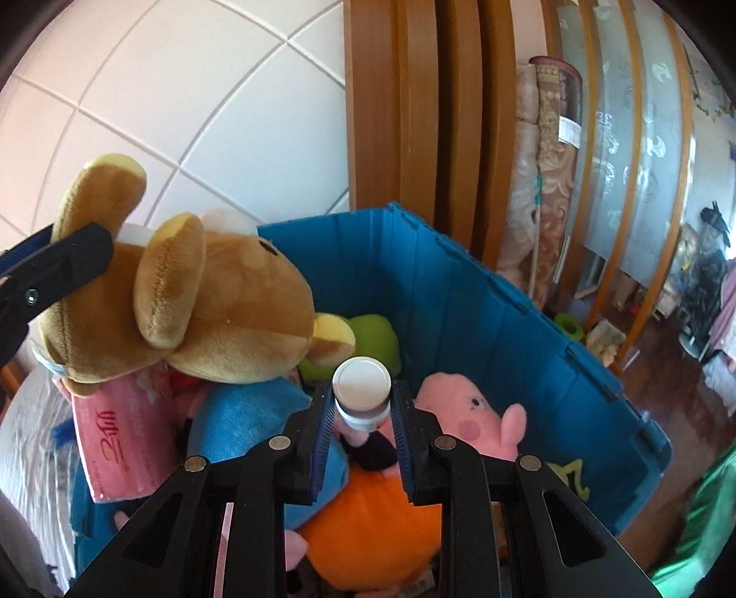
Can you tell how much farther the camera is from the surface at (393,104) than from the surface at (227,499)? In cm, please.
About 46.1 cm
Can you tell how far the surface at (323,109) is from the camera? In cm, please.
About 56.9 cm
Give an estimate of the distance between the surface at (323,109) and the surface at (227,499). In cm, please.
About 76.1 cm
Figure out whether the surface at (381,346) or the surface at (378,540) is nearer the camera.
The surface at (378,540)
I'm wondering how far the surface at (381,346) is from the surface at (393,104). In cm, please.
About 54.2 cm
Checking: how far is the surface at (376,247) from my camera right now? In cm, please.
About 53.5 cm
